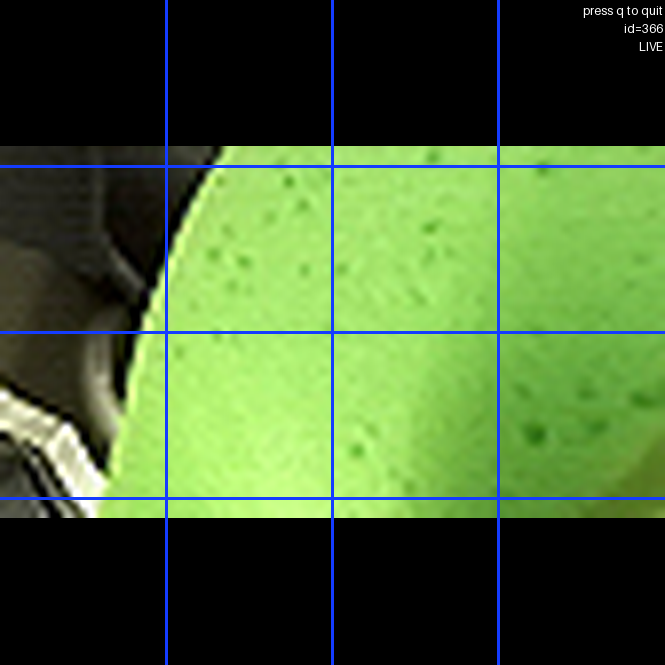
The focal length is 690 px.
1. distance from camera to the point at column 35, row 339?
~23.7 centimetres
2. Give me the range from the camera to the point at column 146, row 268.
~26.6 centimetres
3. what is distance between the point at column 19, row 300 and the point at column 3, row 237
~13.8 centimetres
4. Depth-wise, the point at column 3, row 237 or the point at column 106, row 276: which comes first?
The point at column 106, row 276
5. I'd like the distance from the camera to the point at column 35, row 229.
~35.1 centimetres
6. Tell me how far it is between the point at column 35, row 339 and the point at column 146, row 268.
~5.1 centimetres
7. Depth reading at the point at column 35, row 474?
~23.2 centimetres
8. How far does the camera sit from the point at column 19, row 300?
~24.4 centimetres
